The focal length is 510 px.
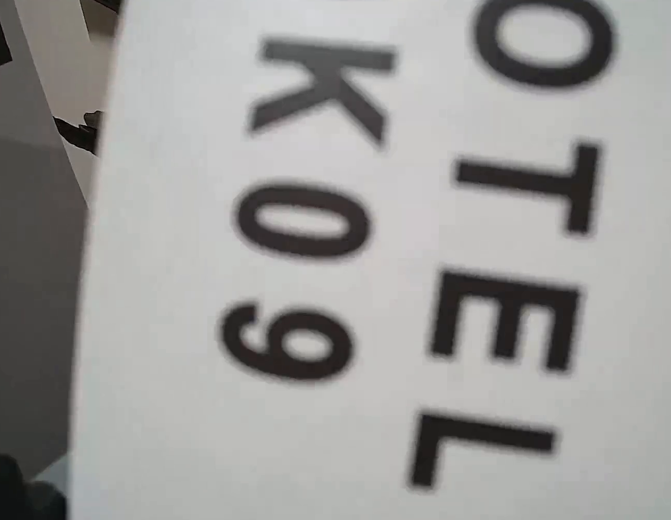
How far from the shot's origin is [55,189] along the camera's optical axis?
230 millimetres

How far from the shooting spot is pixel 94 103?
1.541 metres

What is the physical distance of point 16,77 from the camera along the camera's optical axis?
0.664ft

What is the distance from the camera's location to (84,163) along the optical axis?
171.0 centimetres

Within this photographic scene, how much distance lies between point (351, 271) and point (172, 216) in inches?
0.77

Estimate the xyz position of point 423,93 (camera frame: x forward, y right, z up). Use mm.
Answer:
(49, 9, 17)

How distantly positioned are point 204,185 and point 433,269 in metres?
0.025

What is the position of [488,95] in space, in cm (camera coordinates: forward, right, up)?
(4.8, 1.5, 1.6)

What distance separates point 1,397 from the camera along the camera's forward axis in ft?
0.633

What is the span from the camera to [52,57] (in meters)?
1.489

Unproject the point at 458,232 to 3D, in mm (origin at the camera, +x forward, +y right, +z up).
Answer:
(49, 12, 3)

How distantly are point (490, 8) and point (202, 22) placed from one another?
3.0 cm

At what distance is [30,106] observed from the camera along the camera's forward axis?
0.213 m

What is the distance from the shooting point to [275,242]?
52 mm

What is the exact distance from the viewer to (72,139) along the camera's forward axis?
3.620 feet

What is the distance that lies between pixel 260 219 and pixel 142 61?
0.071ft

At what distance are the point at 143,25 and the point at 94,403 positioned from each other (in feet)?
0.136
